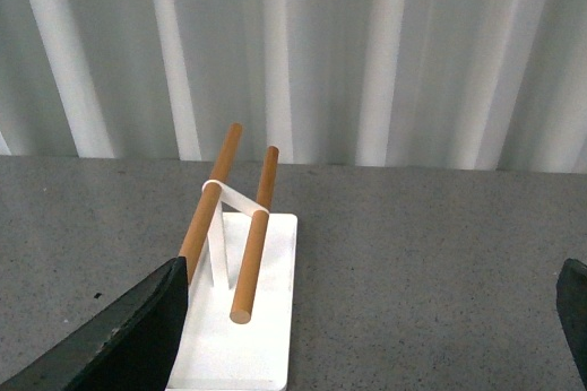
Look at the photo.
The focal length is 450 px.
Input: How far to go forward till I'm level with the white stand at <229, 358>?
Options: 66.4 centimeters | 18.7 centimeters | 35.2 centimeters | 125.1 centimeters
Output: 18.7 centimeters
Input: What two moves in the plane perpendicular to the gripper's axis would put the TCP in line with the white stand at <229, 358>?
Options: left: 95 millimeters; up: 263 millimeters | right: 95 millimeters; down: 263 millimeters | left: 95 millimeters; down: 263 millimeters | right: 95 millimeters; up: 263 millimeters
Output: left: 95 millimeters; down: 263 millimeters
